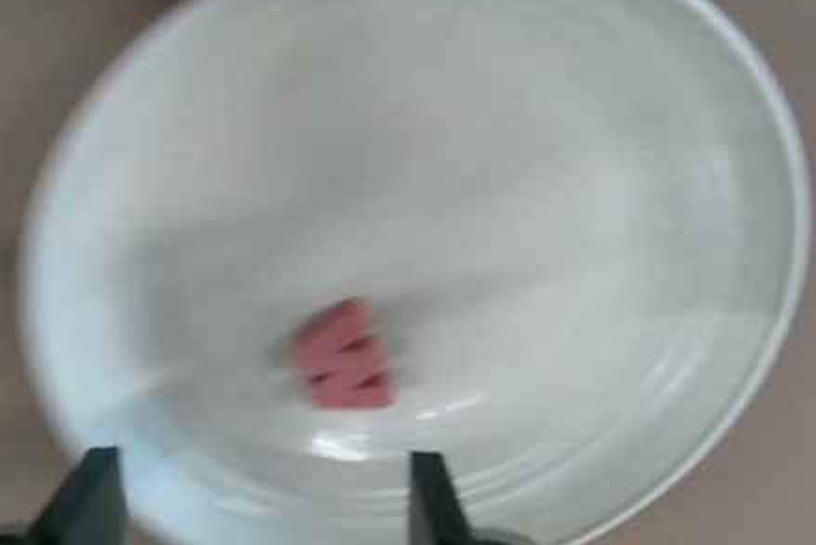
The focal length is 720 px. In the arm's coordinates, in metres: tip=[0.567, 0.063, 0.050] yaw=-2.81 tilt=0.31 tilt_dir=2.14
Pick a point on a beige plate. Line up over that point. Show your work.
Beige plate: at (647, 15)
Where the gripper would land: (265, 360)
Gap right in the picture ≈ 0.090 m
Gap up in the picture ≈ 0.098 m
Picture right, in the arm's axes = (cos(yaw), sin(yaw)) = (cos(-2.81), sin(-2.81)) = (-0.946, -0.326)
Picture up, in the arm's axes = (-sin(yaw), cos(yaw)) = (0.326, -0.946)
Move = gap right × picture right + gap up × picture up = 0.090 × (-0.946, -0.326) + 0.098 × (0.326, -0.946) = (-0.053, -0.122) m
Target = tip + move = (0.567, 0.063) + (-0.053, -0.122) = (0.514, -0.059) m
Distance to move = √((-0.053)² + (-0.122)²) = 0.133 m
Lined up to begin with (within 0.02 m)? 0.133 ≥ 0.02, so no
